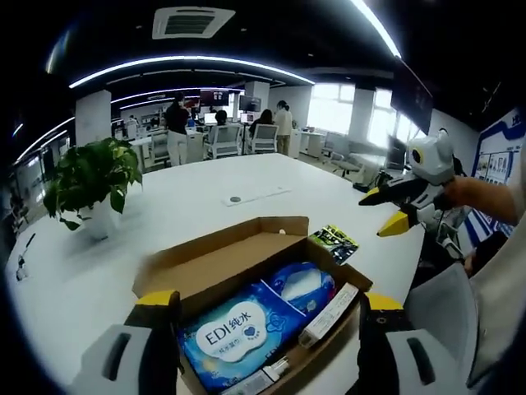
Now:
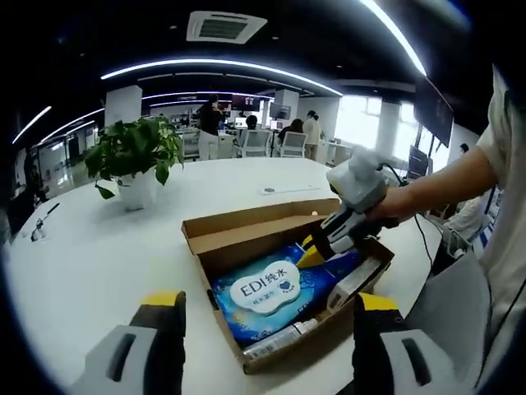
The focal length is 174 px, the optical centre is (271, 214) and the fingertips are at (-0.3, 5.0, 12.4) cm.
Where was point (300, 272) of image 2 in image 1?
[266, 313]
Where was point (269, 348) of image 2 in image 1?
[241, 393]
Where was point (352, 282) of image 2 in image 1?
[323, 322]
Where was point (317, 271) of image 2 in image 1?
[285, 310]
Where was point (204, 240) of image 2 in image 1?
[163, 281]
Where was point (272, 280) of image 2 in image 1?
[236, 326]
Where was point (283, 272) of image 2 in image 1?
[247, 316]
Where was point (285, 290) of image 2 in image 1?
[250, 336]
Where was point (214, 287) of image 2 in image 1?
[180, 335]
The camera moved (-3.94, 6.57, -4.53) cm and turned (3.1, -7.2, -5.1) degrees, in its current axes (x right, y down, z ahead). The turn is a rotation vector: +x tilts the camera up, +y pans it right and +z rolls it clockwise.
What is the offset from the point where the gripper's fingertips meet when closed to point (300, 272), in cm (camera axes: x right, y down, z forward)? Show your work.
In image 1: (266, 313)
Lens distortion: too large to triangulate
Depth ≈ 26.2 cm
Right of the camera ≈ 4.7 cm
Down from the camera ≈ 9.3 cm
Offset = (right, down, depth) − fingertips = (4.7, 9.3, 26.2) − (-0.3, 5.0, 12.4) = (5.0, 4.3, 13.8) cm
Is that point where the fingertips would close? no
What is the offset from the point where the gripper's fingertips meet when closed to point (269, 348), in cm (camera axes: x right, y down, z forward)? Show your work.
In image 1: (241, 393)
Lens distortion: too large to triangulate
Depth ≈ 16.2 cm
Right of the camera ≈ -0.2 cm
Down from the camera ≈ 16.0 cm
Offset = (right, down, depth) − fingertips = (-0.2, 16.0, 16.2) − (-0.3, 5.0, 12.4) = (0.1, 11.0, 3.8) cm
Is that point where the fingertips would close? no
